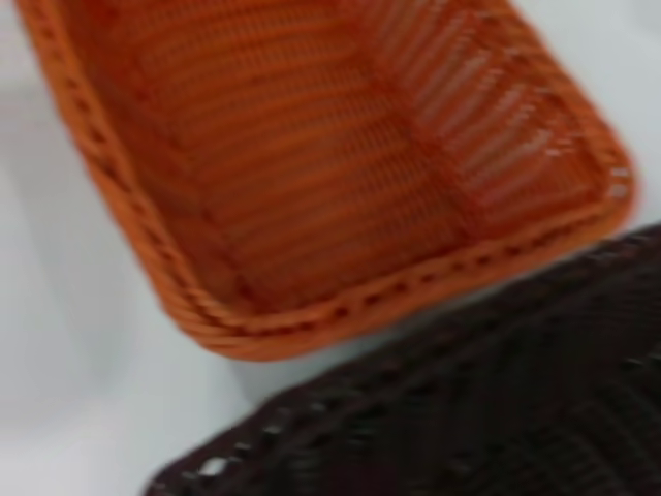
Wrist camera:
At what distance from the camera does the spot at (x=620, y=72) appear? about 39.3 cm
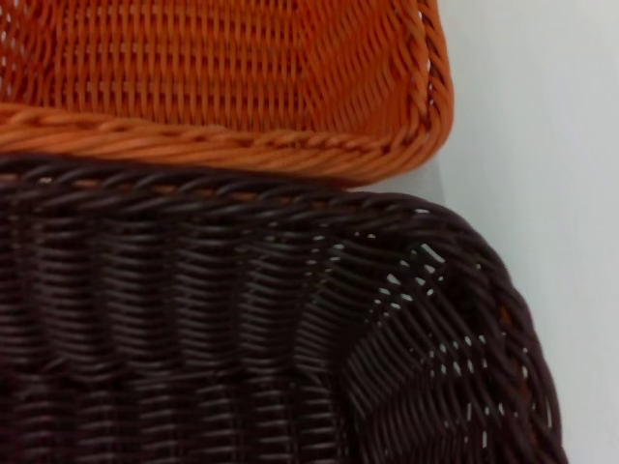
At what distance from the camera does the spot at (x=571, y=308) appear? about 27.8 cm
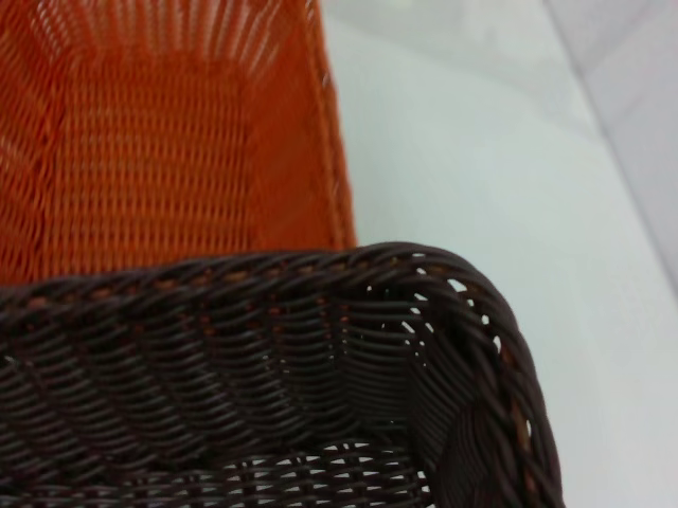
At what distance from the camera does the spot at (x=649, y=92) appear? about 49.7 cm
